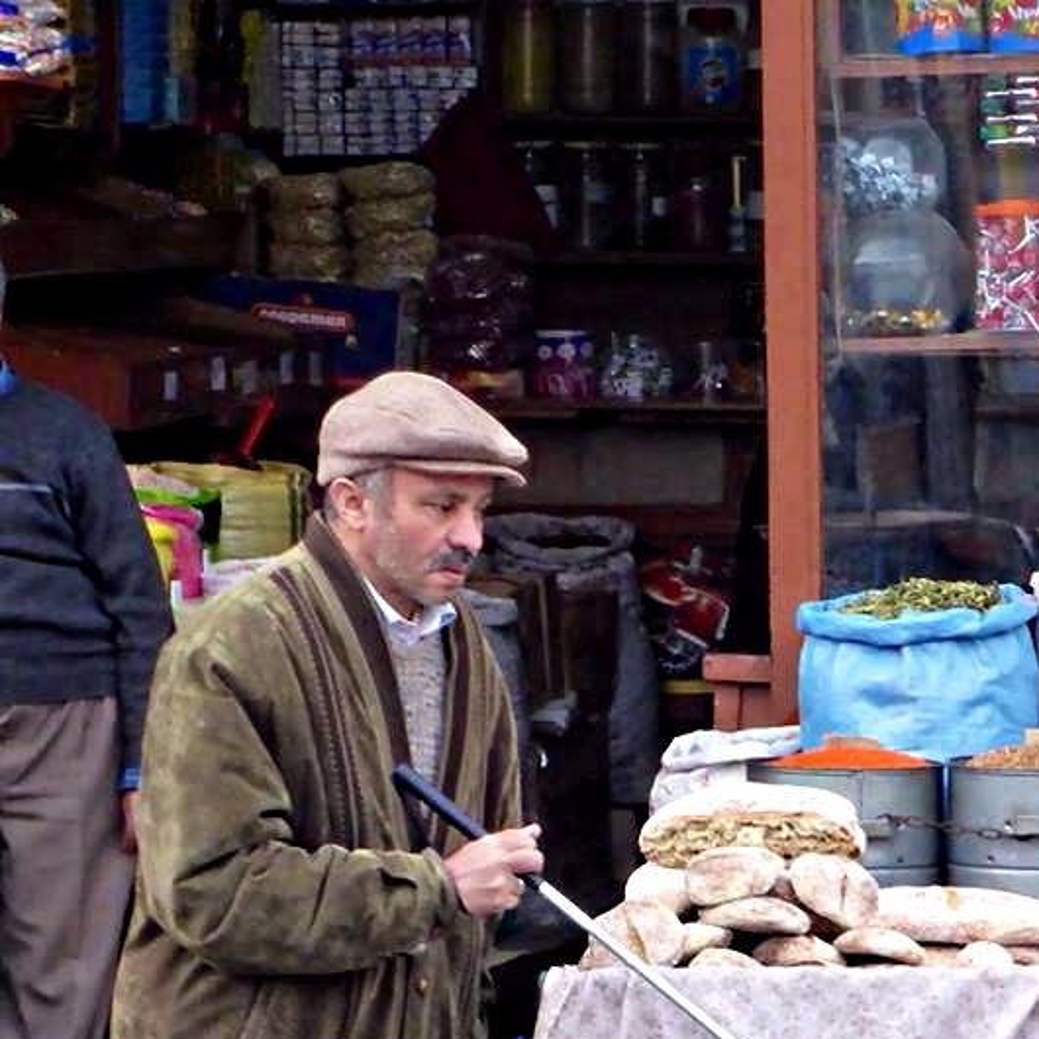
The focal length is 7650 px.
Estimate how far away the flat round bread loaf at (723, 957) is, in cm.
987.5
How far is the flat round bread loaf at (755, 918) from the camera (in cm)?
1005.5
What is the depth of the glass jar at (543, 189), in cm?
2346.9
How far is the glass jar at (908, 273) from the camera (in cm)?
1637.5
